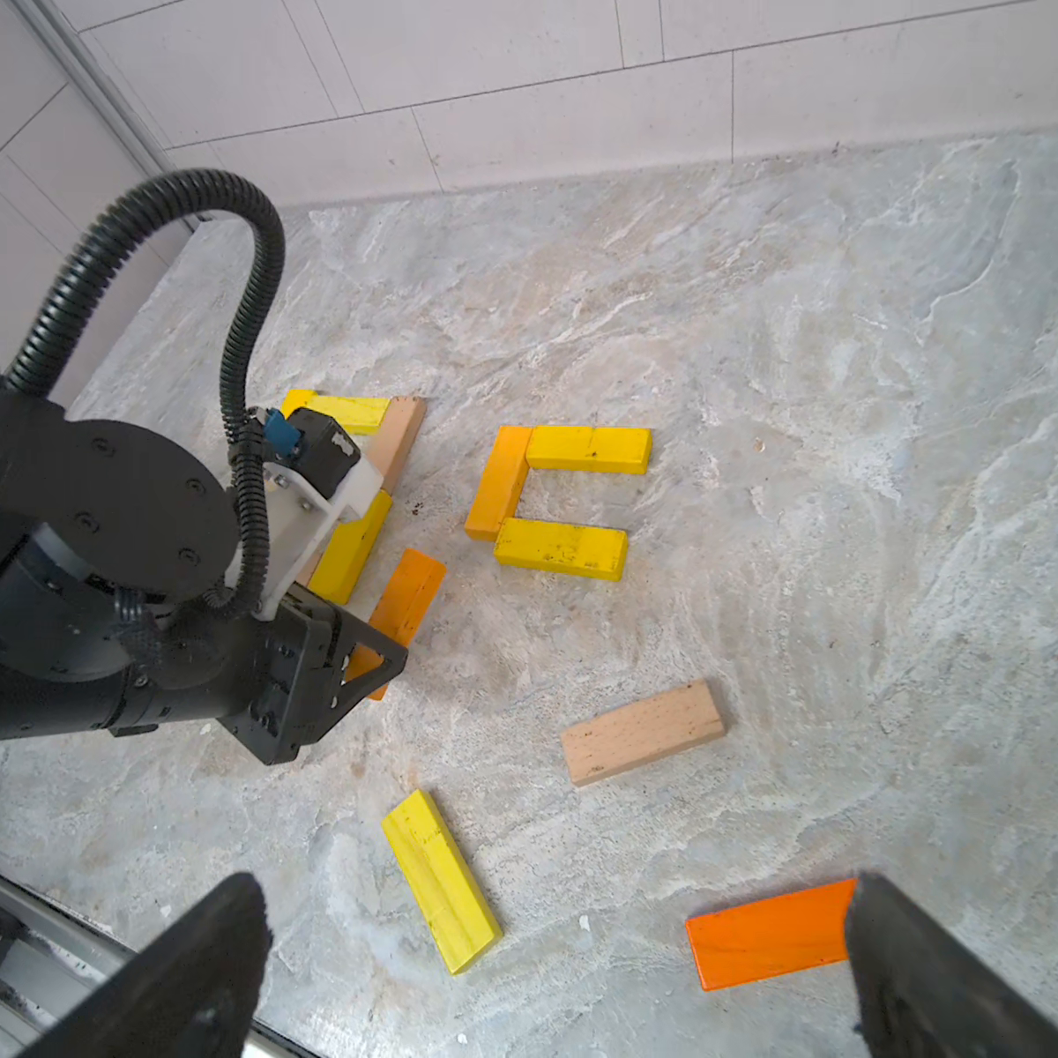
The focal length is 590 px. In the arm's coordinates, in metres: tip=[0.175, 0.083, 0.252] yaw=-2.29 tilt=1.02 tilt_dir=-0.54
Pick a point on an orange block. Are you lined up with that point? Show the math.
Orange block: at (768, 938)
Spot straight below the gripper: (677, 925)
Offset right in the image: about 0.042 m
Offset up in the image: about -0.006 m
Image right, in the arm's axes = (cos(yaw), sin(yaw)) = (cos(-2.29), sin(-2.29)) = (-0.659, -0.752)
Image up, in the arm's axes = (-sin(yaw), cos(yaw)) = (0.752, -0.659)
Move = offset right * image right + offset up * image up = 0.042 * (-0.659, -0.752) + (-0.006) * (0.752, -0.659) = (-0.032, -0.028) m
New position = tip + move = (0.175, 0.083) + (-0.032, -0.028) = (0.143, 0.055) m
Length of the move = sqrt((-0.032)^2 + (-0.028)^2) = 0.043 m
Lined up (within 0.02 m)? 0.043 >= 0.02, so no
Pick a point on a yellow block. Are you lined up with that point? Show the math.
Yellow block: at (433, 865)
Spot straight below the gripper: (677, 925)
Offset right in the image: about -0.132 m
Offset up in the image: about 0.026 m
Image right, in the arm's axes = (cos(yaw), sin(yaw)) = (cos(-2.29), sin(-2.29)) = (-0.659, -0.752)
Image up, in the arm's axes = (-sin(yaw), cos(yaw)) = (0.752, -0.659)
Move = offset right * image right + offset up * image up = -0.132 * (-0.659, -0.752) + 0.026 * (0.752, -0.659) = (0.107, 0.082) m
New position = tip + move = (0.175, 0.083) + (0.107, 0.082) = (0.282, 0.165) m
Length of the move = sqrt(0.107^2 + 0.082^2) = 0.135 m
Lined up (within 0.02 m)? 0.135 >= 0.02, so no
